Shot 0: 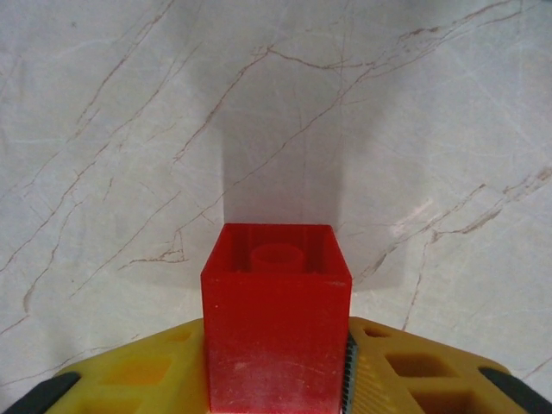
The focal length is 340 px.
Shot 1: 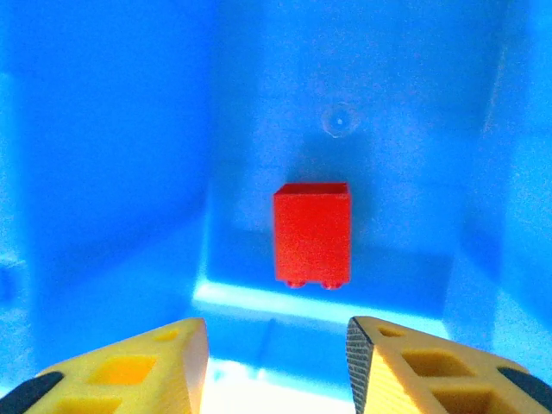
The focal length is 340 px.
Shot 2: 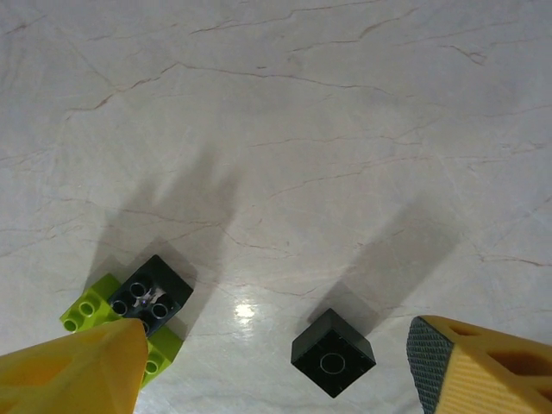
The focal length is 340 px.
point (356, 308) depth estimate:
19.4cm
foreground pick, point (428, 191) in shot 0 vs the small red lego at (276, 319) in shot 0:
the small red lego at (276, 319) in shot 0
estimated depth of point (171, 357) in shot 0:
6.9cm
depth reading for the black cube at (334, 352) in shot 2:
17.7cm
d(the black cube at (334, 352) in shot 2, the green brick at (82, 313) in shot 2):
13.8cm
